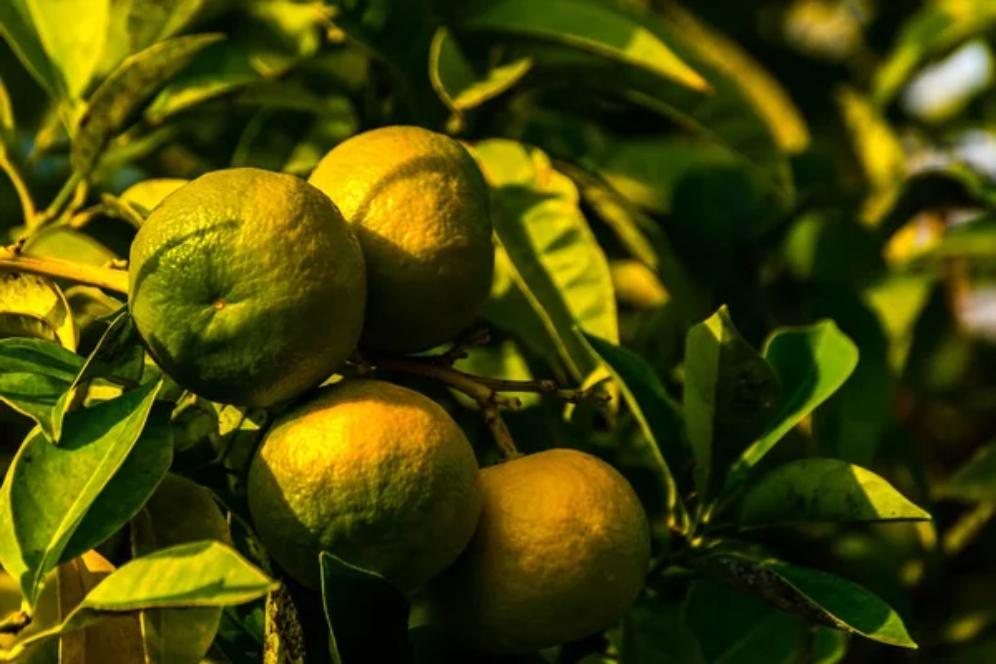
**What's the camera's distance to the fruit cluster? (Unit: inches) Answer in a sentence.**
The camera is 19.2 inches from the fruit cluster.

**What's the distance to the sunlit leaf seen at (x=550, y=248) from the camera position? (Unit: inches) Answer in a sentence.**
It's roughly 24.8 inches from the lens.

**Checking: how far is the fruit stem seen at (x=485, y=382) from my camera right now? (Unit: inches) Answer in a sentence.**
The depth is 21.5 inches.

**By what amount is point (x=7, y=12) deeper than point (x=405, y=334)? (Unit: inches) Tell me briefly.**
by 4.4 inches

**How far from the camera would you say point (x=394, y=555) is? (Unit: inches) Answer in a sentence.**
It's roughly 19.4 inches from the lens.

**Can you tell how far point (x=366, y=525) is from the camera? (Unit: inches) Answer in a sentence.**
The depth is 19.2 inches.

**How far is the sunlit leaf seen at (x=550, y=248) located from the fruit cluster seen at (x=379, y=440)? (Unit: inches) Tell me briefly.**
Approximately 6.2 inches.

